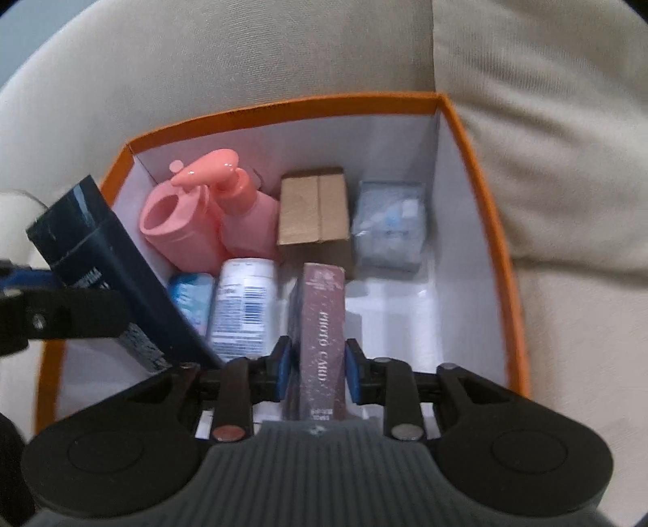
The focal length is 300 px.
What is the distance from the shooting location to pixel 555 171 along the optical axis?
0.503 ft

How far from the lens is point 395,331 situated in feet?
0.62

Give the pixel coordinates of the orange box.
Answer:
[482, 194]

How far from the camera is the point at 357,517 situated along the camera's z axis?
38 mm

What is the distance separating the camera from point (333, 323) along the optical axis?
0.430 ft

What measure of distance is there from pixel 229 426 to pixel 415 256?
15.9 cm

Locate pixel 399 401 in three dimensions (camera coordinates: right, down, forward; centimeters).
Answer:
(2.1, 3.4, 7.5)

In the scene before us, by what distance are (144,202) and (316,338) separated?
13.5 centimetres

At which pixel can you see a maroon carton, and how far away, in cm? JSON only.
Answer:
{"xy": [319, 323], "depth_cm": 13.0}

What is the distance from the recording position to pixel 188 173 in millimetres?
117

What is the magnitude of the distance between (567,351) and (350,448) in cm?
22.2

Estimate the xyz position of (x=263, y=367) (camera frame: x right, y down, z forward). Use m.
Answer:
(-0.021, 0.033, 0.106)

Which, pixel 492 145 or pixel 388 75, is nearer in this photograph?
pixel 492 145

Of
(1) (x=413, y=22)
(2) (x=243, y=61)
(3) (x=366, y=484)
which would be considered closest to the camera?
(3) (x=366, y=484)

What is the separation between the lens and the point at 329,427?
6.3 centimetres

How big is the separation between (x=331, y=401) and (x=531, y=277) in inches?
7.88

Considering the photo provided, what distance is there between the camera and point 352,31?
0.624 ft

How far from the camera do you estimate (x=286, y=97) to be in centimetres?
24.0

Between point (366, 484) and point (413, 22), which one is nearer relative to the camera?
point (366, 484)
